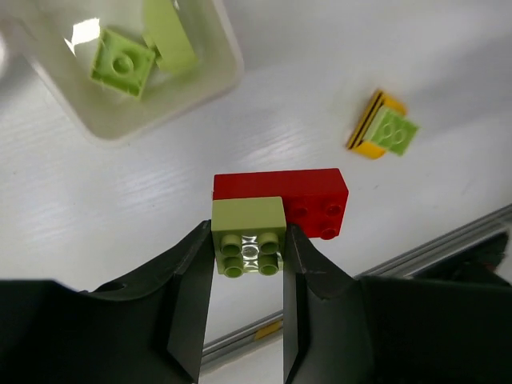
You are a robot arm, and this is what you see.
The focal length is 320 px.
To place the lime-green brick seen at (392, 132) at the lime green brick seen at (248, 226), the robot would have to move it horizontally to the left in the image.
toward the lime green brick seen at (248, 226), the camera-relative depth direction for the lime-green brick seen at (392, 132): closer
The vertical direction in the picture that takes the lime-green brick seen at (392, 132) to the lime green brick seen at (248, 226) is down.
